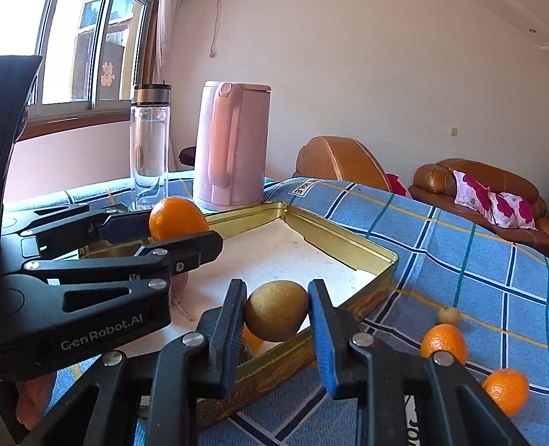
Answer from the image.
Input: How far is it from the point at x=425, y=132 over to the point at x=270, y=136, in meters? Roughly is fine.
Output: Around 1.6 m.
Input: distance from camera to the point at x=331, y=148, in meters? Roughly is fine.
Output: Around 1.4 m.
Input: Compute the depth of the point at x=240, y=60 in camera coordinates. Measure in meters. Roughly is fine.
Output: Around 2.2 m.
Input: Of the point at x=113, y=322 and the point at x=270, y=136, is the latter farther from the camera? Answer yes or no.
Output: Yes.
